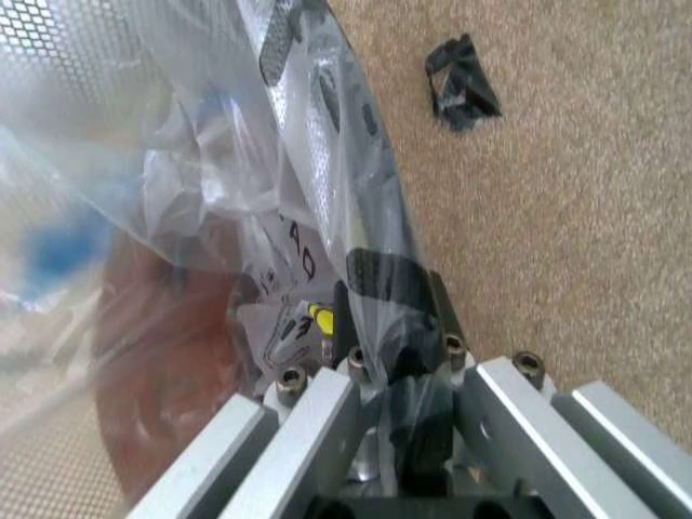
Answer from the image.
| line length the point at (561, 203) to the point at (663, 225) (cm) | 6.5 |
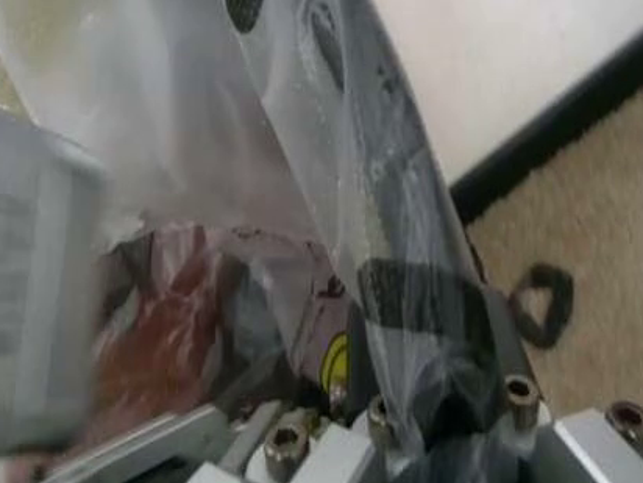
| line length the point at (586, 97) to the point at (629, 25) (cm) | 6.1 |
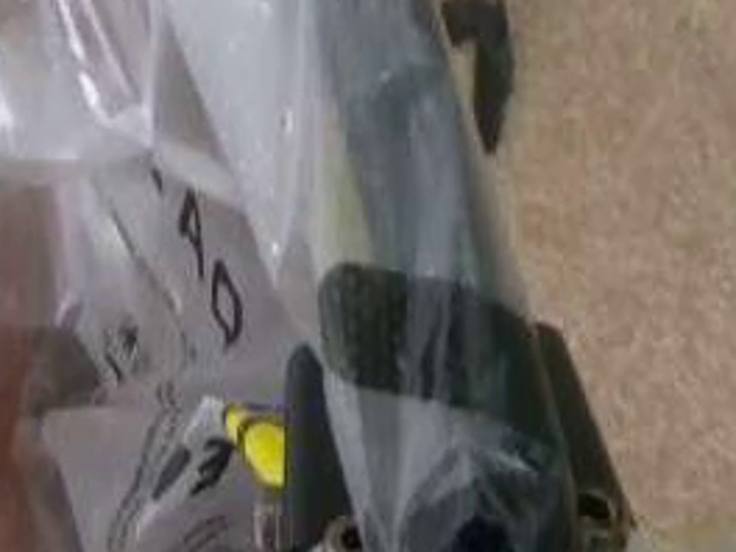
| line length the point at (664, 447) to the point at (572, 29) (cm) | 15.4 |
